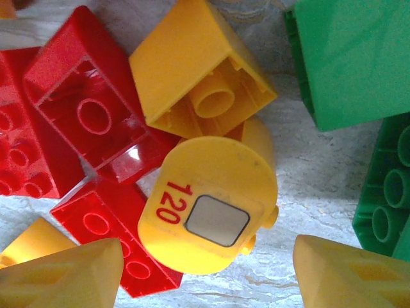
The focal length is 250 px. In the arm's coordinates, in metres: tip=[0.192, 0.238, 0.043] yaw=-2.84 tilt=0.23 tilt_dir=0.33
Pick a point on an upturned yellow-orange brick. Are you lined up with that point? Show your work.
Upturned yellow-orange brick: at (199, 70)
Spot straight below the gripper: (208, 249)
Error right in the image ~ -0.002 m
Error up in the image ~ 0.064 m
Image right, in the arm's axes = (cos(yaw), sin(yaw)) = (cos(-2.84), sin(-2.84)) = (-0.955, -0.297)
Image up, in the arm's axes = (-sin(yaw), cos(yaw)) = (0.297, -0.955)
Move = error right * image right + error up * image up = -0.002 * (-0.955, -0.297) + 0.064 * (0.297, -0.955) = (0.021, -0.061) m
Target = tip + move = (0.192, 0.238) + (0.021, -0.061) = (0.213, 0.177) m
Distance to move = sqrt(0.021**2 + (-0.061)**2) = 0.065 m
Lined up (within 0.02 m)? 0.065 >= 0.02, so no
